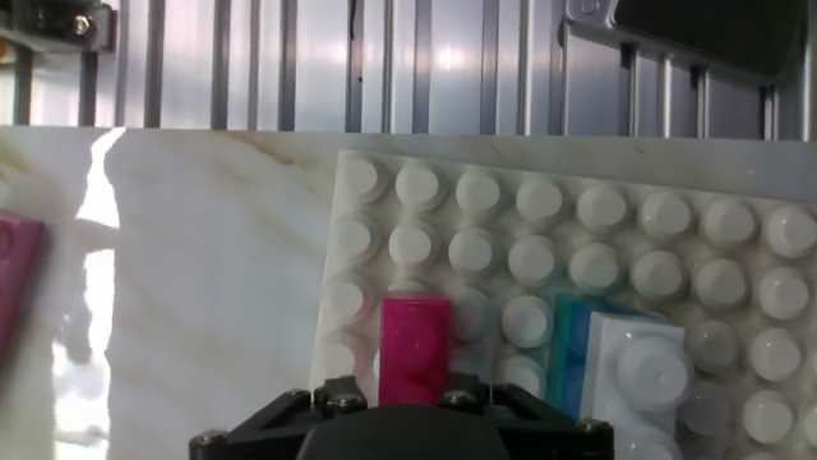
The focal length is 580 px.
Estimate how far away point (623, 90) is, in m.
0.340
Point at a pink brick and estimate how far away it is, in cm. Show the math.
Pixel: (415, 320)
Opposite edges: (381, 349), (447, 349)
Apparent span = 447 - 381 = 66 px
True span ~ 2.4 cm
Distance from the camera = focal length * true span / apparent span = 580 * 2.4 / 66 = 21.1 cm
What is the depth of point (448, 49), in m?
0.342
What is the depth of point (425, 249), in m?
0.296
